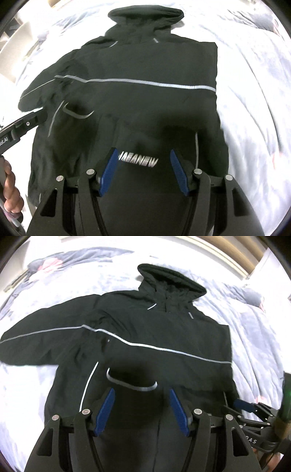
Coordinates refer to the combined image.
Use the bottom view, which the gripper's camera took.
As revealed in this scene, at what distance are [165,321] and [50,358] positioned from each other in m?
0.291

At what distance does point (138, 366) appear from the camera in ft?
0.716

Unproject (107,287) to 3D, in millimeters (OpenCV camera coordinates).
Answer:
(-120, -241, 311)

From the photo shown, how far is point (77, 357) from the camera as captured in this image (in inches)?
7.75

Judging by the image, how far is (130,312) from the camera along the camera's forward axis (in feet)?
0.873

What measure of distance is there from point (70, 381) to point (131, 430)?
14.3 cm

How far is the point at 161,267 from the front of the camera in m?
0.326

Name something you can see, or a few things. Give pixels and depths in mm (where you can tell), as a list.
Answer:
- pale blue-white duvet [255,337]
- black hooded jacket [145,337]: 247 mm

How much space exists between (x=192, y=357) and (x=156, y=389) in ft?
0.391

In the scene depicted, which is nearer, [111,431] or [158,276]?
[111,431]

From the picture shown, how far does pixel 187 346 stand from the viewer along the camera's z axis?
0.259m

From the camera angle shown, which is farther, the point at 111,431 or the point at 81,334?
the point at 81,334

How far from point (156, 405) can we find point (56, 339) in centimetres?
25.9

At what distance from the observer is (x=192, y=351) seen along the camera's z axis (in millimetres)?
256

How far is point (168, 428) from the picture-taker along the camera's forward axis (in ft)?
0.584

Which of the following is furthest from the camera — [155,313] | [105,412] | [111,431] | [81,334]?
[155,313]

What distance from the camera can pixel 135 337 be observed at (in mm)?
242

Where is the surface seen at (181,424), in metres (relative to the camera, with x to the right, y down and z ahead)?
(0.030, 0.051, 0.072)
